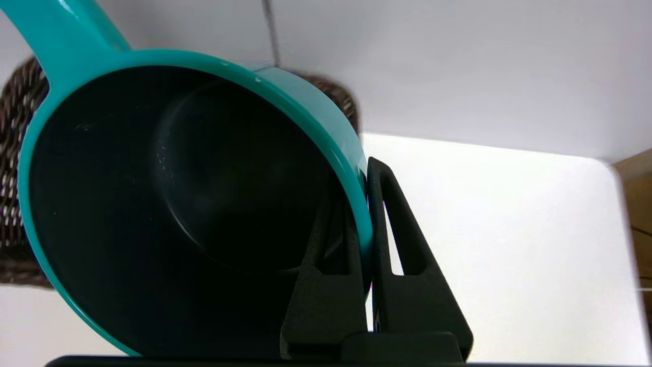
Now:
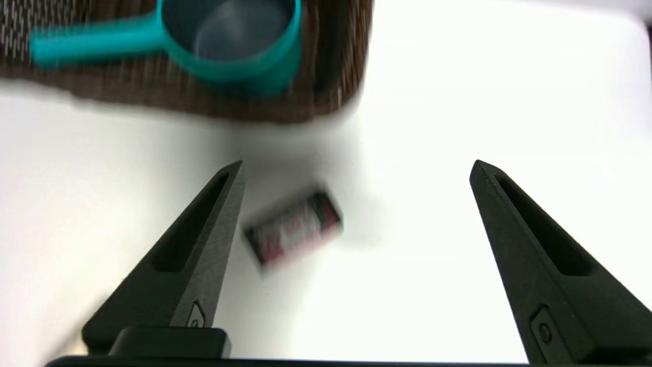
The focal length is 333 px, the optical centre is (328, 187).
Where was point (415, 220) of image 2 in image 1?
out of view
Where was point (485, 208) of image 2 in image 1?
on the gripper
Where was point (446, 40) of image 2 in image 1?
[438, 190]
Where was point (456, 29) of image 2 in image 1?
[448, 179]
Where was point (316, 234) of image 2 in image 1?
out of view
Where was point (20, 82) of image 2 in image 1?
[15, 277]
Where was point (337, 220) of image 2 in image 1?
out of view
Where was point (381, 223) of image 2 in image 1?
out of view
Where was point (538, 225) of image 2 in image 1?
on the gripper
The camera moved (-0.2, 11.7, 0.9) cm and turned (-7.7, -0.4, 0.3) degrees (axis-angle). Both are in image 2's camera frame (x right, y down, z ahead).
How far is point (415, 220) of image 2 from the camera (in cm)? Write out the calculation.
In image 1: out of view, so can't triangulate
Estimated depth ≈ 32.9 cm
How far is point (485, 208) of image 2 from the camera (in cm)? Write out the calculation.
In image 1: it moves with the camera, so can't triangulate
Estimated depth ≈ 12.2 cm
